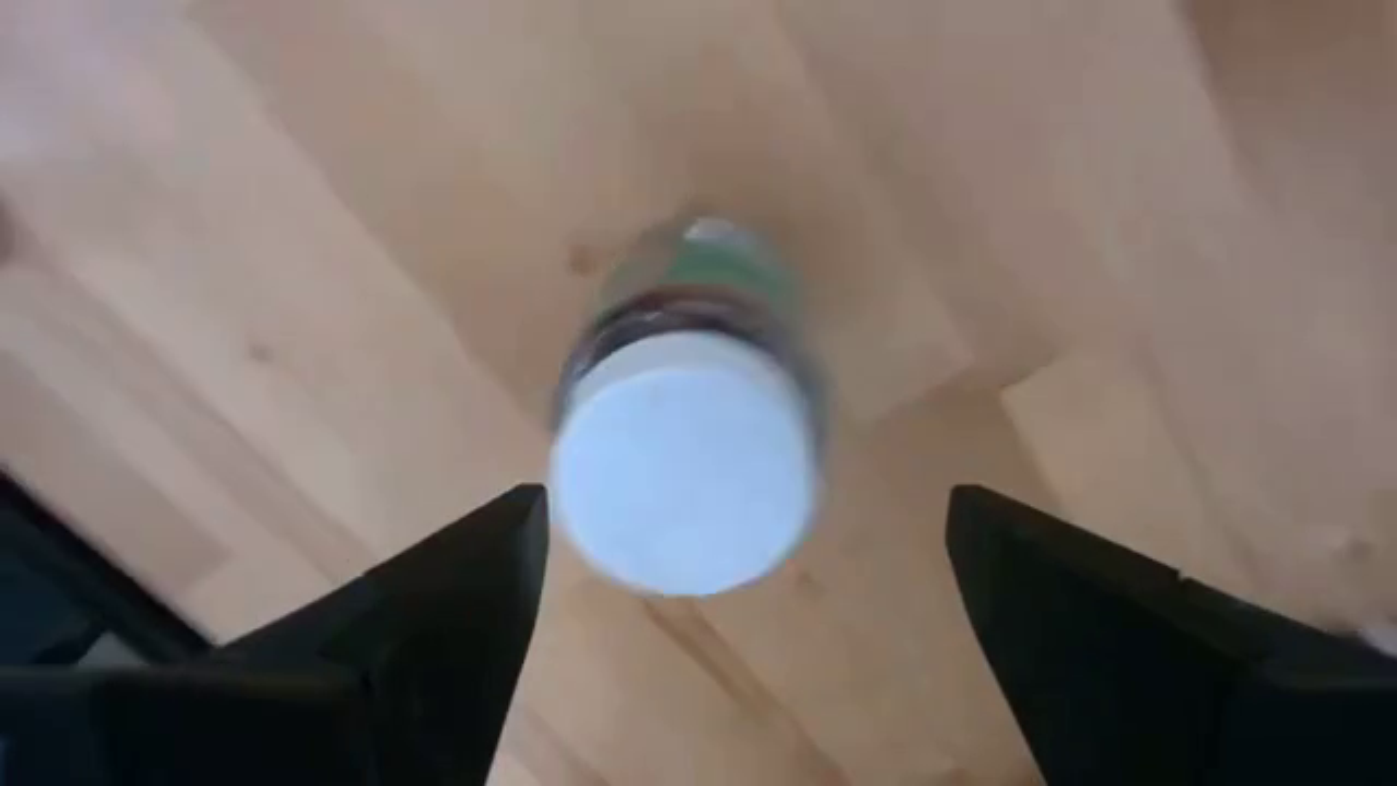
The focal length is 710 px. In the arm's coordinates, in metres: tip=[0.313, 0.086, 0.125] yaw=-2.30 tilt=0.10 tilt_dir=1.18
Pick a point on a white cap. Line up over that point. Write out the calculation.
White cap: at (686, 461)
Where the gripper would land: (772, 448)
Error right in the image: about -0.015 m
Error up in the image: about -0.003 m
Image right, in the arm's axes = (cos(yaw), sin(yaw)) = (cos(-2.30), sin(-2.30)) = (-0.666, -0.746)
Image up, in the arm's axes = (-sin(yaw), cos(yaw)) = (0.746, -0.666)
Move = error right * image right + error up * image up = -0.015 * (-0.666, -0.746) + (-0.003) * (0.746, -0.666) = (0.008, 0.013) m
New position = tip + move = (0.313, 0.086) + (0.008, 0.013) = (0.321, 0.099) m
Distance to move = sqrt(0.008^2 + 0.013^2) = 0.015 m
Lined up to begin with (within 0.02 m)? 0.015 < 0.02, so yes
